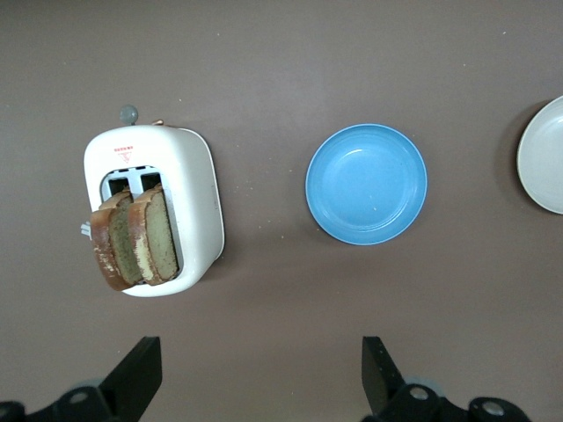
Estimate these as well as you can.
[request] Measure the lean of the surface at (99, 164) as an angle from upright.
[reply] Approximately 88 deg
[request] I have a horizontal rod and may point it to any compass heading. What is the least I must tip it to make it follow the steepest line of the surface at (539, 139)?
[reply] Approximately 3 deg
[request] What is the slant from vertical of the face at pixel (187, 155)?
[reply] Approximately 4 deg
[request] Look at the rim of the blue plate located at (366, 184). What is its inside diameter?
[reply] Approximately 19 centimetres
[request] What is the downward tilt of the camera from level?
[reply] Approximately 81 deg
